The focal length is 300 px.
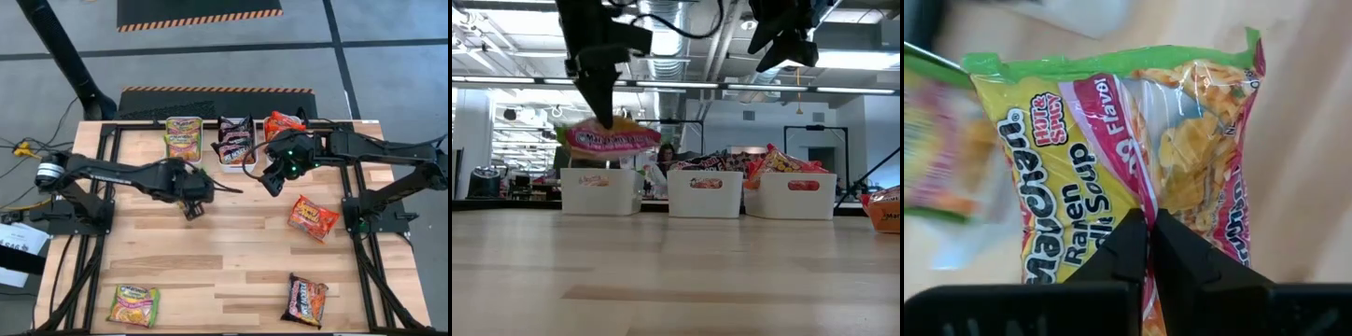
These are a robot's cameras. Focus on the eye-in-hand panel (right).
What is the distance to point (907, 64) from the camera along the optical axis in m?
0.23

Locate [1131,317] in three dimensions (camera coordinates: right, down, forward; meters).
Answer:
(0.000, 0.019, 0.038)

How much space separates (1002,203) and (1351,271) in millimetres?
285

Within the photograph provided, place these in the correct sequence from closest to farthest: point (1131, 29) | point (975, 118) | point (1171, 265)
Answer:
point (1171, 265), point (975, 118), point (1131, 29)

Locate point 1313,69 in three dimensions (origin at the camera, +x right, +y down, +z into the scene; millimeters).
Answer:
(131, -70, 217)

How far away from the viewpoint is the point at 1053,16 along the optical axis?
0.25m

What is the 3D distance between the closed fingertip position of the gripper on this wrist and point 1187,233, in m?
0.03

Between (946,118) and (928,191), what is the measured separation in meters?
0.06

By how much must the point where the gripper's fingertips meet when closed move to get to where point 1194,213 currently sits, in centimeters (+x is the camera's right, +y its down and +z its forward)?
(1.7, -0.3, 0.2)

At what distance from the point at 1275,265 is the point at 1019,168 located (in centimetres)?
19.8

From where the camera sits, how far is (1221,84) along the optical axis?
0.362 feet

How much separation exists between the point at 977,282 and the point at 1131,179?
10.85 inches

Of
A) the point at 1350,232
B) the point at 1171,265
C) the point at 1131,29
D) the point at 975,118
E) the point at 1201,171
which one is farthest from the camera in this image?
the point at 1131,29

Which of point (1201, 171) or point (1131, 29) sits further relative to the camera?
point (1131, 29)

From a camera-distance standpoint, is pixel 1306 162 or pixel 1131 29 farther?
pixel 1131 29

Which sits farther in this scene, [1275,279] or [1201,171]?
[1275,279]

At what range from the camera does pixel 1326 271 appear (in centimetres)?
21.2

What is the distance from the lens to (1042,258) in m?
0.11

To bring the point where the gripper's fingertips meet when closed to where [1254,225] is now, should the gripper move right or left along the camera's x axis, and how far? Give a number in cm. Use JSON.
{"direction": "right", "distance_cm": 8.7}

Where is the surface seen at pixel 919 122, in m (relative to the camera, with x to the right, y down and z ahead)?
(-0.161, -0.035, 0.227)

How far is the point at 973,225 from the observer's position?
271 millimetres

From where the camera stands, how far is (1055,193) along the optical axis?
11.0 centimetres

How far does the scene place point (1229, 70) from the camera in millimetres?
113

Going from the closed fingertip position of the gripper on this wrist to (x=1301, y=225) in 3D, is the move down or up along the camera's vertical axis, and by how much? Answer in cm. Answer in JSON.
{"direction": "down", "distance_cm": 2.1}

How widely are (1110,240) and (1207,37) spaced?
0.21 meters

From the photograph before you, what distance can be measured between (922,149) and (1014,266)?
13.5 cm

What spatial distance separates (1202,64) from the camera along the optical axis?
114 mm
